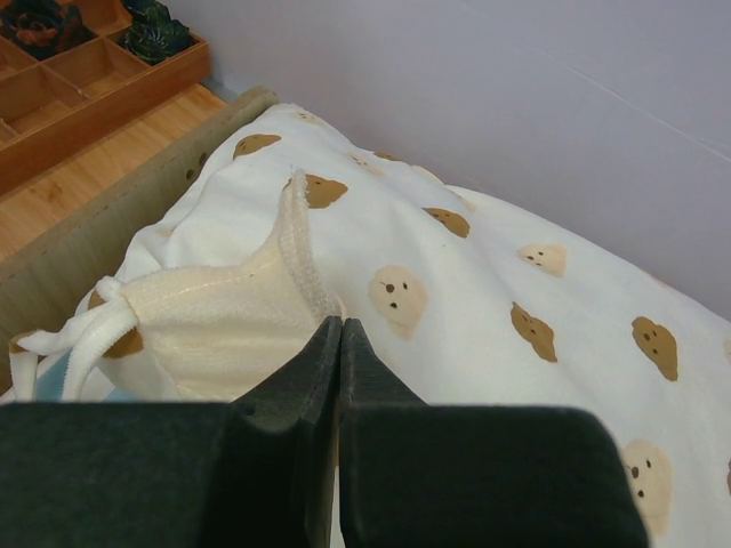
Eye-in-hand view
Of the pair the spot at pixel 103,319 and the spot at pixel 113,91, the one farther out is the spot at pixel 113,91.
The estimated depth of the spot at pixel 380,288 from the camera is 222 mm.
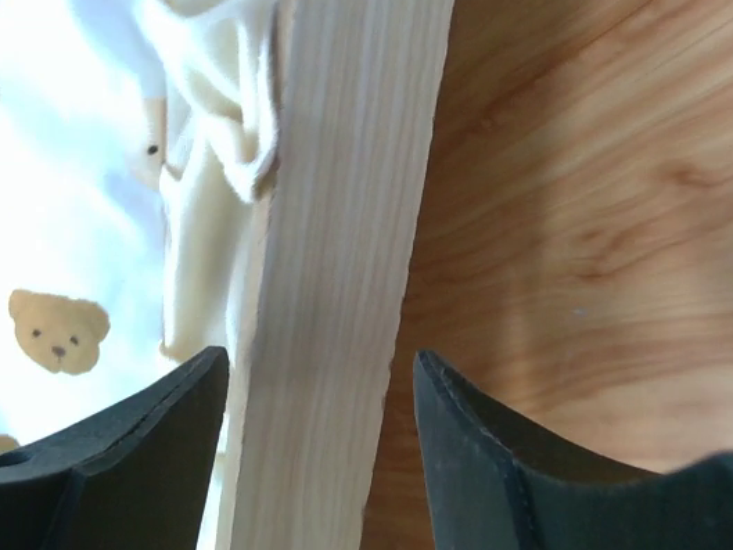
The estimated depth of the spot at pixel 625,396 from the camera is 187 mm.
